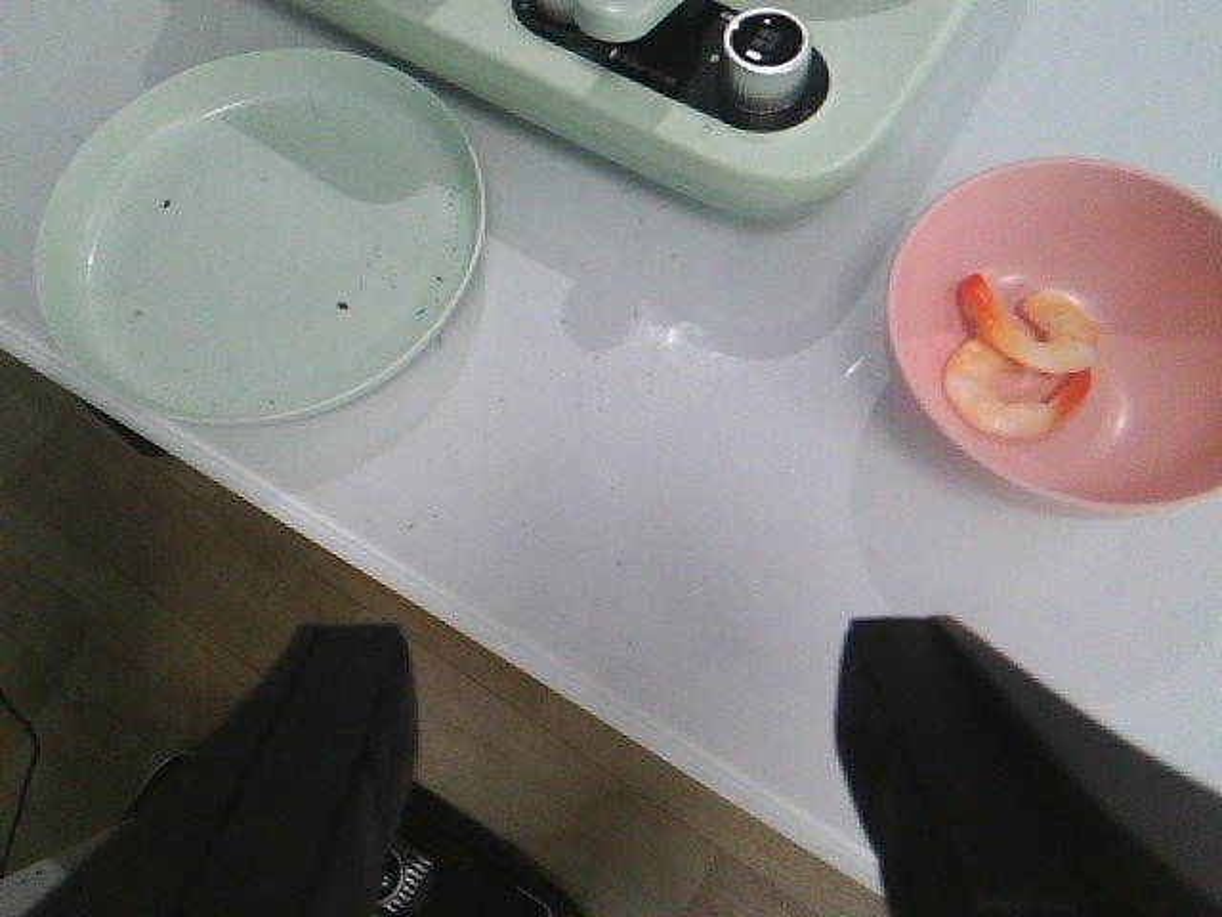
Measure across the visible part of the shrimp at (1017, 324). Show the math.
Physical size ~ 4.8 cm
Opposite edges: (966, 312), (1096, 343)
Apparent size = sqrt((1096 - 966)**2 + (343 - 312)**2) = 134 px
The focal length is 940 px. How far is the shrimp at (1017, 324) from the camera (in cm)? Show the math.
Depth = focal length * physical size / apparent size = 940 * 4.8 / 134 = 33.7 cm
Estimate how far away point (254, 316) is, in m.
0.391
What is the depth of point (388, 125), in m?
0.426
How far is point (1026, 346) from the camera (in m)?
0.353
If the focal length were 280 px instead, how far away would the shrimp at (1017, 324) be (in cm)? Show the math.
Depth = focal length * physical size / apparent size = 280 * 4.8 / 134 = 10.0 cm
